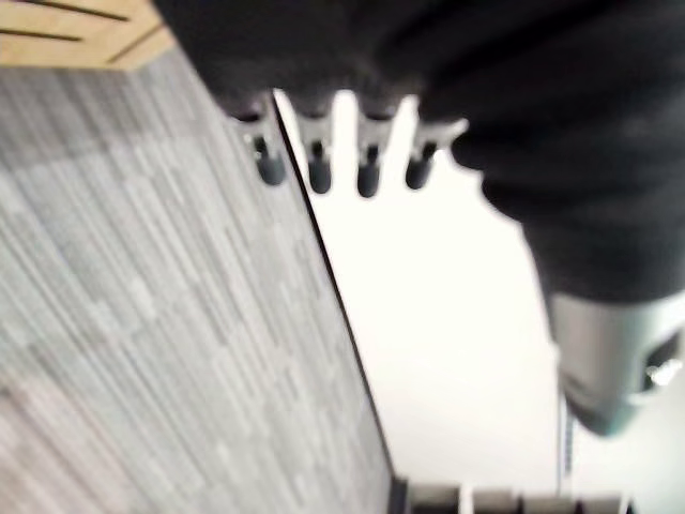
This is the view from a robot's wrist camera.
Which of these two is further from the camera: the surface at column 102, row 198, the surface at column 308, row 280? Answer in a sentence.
Seen from the camera, of the surface at column 102, row 198 and the surface at column 308, row 280 the further one is the surface at column 308, row 280.
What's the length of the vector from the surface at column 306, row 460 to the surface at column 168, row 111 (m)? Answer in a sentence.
Between the surface at column 306, row 460 and the surface at column 168, row 111, the distance is 1.34m.
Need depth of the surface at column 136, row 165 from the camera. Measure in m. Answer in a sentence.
Seen from the camera, the surface at column 136, row 165 lies at a depth of 0.77m.
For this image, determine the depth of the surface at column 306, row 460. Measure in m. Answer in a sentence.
The surface at column 306, row 460 sits 1.35m from the camera.
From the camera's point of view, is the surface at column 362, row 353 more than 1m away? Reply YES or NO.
YES
